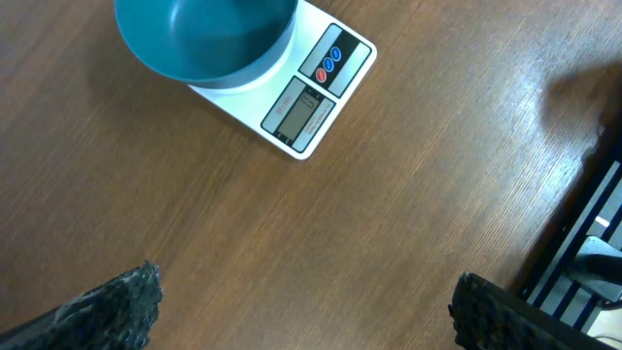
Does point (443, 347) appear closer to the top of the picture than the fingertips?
No.
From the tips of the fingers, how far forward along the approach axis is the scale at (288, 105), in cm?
Looks like 27.0 cm.
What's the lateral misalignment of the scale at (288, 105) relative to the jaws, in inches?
Around 1.0 in left.
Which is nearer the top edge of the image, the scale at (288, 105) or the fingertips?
The scale at (288, 105) is closer to the top edge than the fingertips.
